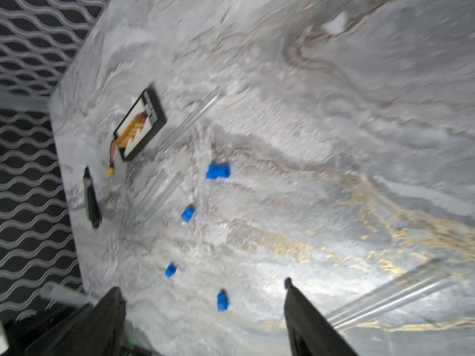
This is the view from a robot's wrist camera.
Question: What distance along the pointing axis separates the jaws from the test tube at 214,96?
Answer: approx. 28.6 cm

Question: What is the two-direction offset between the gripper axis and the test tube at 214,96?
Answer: 0.7 cm right / 3.1 cm up

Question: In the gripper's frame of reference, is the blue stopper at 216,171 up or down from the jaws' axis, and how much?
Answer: 6.1 cm down

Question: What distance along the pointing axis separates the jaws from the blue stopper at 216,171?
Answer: approx. 23.9 cm

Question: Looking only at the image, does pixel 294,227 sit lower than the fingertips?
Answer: no

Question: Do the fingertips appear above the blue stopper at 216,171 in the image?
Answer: no

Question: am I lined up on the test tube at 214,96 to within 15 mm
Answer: no

